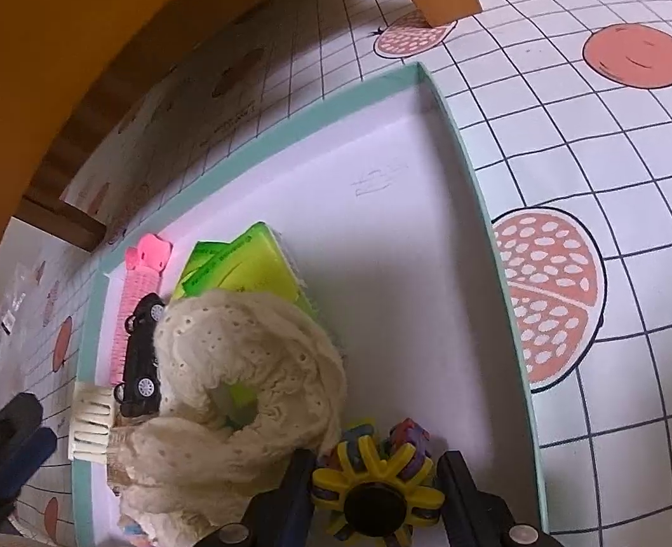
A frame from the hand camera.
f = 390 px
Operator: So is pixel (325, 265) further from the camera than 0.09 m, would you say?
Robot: yep
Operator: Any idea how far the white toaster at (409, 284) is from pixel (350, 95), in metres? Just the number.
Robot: not in this picture
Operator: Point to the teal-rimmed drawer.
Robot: (423, 163)
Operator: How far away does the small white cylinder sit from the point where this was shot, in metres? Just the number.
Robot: not in frame
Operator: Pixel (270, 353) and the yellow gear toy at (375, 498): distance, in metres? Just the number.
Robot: 0.054
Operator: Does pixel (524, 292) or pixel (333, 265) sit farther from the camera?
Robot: pixel (333, 265)
